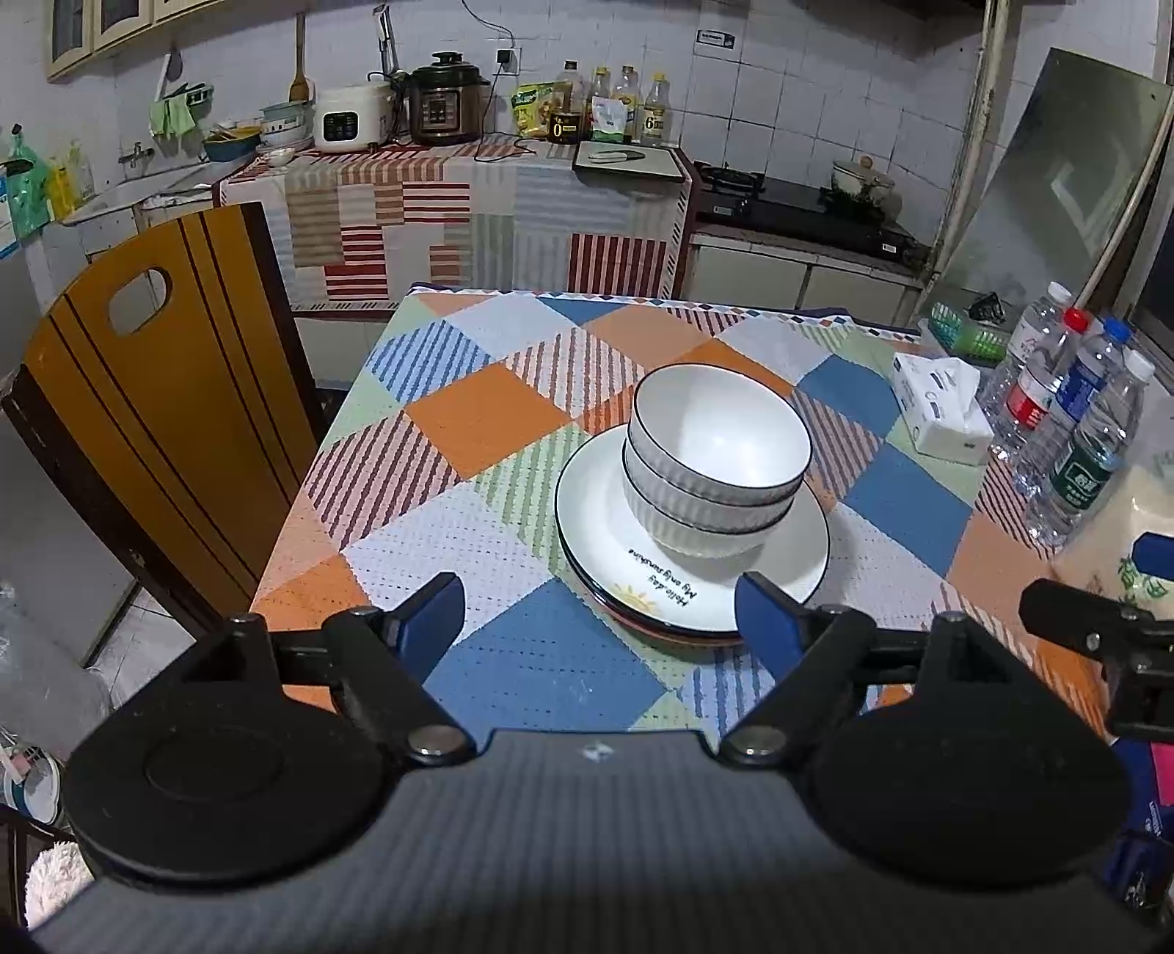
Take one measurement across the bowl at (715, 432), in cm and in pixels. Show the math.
True size: about 12.1 cm
Edge pixels: (633, 404), (808, 467)
Apparent size = sqrt((808 - 633)^2 + (467 - 404)^2) = 186 px
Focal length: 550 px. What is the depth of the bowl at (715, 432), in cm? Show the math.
Depth = focal length * true size / apparent size = 550 * 12.1 / 186 = 35.8 cm
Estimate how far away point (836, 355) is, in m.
0.67
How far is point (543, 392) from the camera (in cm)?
55.8
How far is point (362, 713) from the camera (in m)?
0.06
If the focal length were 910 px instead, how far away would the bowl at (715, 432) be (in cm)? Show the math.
Depth = focal length * true size / apparent size = 910 * 12.1 / 186 = 59.2 cm
